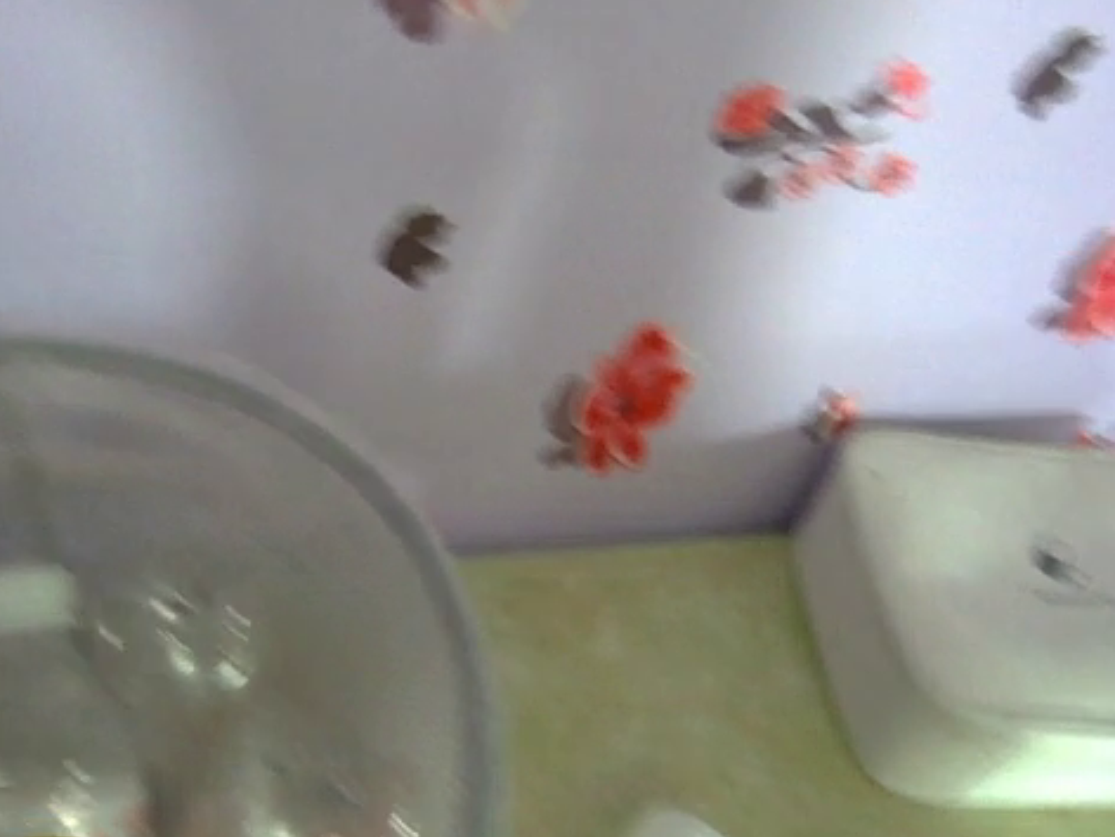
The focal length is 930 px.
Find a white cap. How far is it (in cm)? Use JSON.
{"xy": [24, 597], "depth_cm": 29.7}
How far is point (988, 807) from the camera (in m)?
0.562
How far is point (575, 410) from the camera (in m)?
0.567
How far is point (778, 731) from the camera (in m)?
0.571
